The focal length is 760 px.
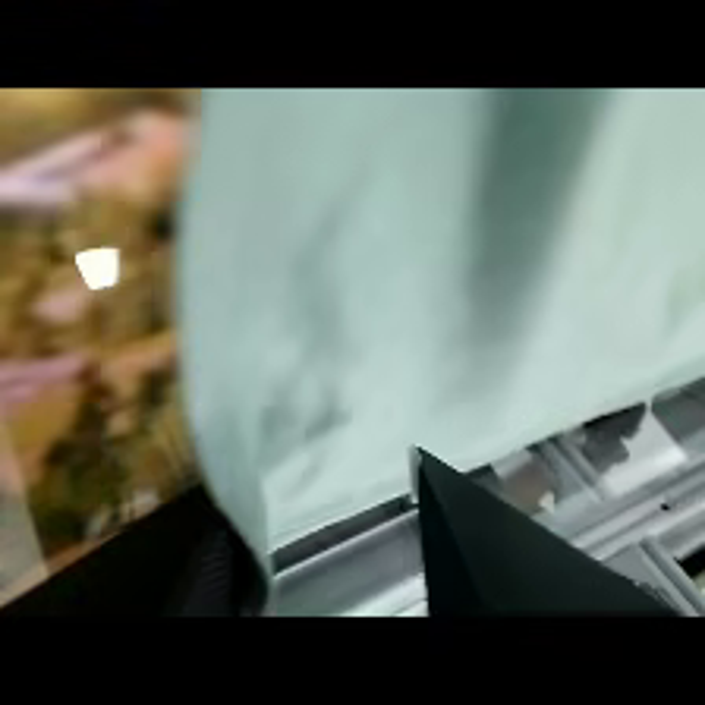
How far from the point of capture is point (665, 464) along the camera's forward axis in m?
0.463

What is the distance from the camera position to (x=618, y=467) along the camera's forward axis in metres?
0.449

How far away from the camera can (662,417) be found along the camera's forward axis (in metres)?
0.444

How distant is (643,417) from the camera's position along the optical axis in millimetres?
440

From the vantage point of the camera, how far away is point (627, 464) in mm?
450
